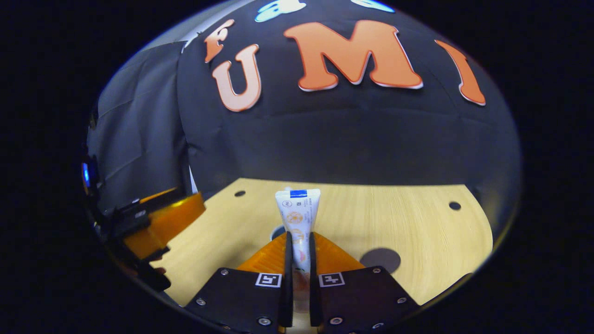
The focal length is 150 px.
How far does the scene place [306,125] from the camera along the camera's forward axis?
0.426m

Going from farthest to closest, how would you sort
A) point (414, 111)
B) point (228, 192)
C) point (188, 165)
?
point (188, 165)
point (228, 192)
point (414, 111)

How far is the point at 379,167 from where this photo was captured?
39.8 cm

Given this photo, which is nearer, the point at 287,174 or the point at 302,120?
the point at 302,120

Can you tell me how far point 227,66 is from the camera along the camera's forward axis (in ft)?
1.295

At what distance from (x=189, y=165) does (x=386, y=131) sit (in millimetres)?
1112

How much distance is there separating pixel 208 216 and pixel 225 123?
0.459 meters

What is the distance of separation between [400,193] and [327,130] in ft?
1.064

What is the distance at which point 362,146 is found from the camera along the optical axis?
0.389 metres

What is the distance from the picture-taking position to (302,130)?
0.439m

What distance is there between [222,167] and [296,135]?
0.535 meters

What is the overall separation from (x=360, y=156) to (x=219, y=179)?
31.47 inches

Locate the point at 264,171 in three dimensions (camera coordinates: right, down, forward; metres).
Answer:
(-0.141, 0.003, 0.618)

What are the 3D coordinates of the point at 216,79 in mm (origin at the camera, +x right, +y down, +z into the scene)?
(-348, -444, 444)

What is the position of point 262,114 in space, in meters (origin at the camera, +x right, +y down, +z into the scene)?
(-0.120, -0.218, 0.462)

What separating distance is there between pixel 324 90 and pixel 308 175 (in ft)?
1.075

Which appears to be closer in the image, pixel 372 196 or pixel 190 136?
pixel 372 196

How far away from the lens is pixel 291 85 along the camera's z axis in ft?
1.223

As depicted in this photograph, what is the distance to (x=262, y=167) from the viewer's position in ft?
2.005

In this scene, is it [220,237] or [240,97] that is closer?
[220,237]

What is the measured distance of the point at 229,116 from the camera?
549 millimetres

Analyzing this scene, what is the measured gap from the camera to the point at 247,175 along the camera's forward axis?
0.696 meters

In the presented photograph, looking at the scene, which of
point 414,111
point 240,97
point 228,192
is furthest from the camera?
point 228,192
